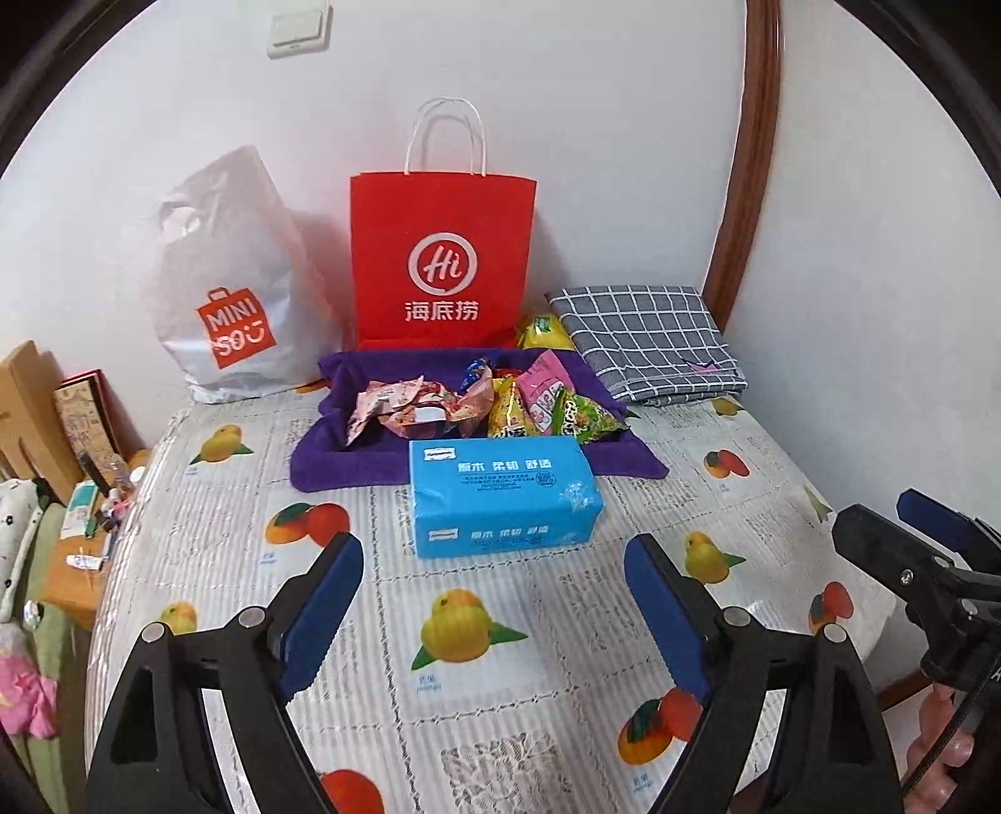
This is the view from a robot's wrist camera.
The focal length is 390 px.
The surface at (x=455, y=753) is 0.0 cm above the table.
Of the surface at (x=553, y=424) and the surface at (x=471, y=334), the surface at (x=553, y=424) is lower.
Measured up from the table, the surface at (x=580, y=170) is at 30.1 cm.
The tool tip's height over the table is 17.1 cm.
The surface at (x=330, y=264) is 13.5 cm above the table.
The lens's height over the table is 28.1 cm.
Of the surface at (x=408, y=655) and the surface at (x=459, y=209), the surface at (x=459, y=209) is higher.
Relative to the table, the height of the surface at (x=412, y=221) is 21.2 cm.
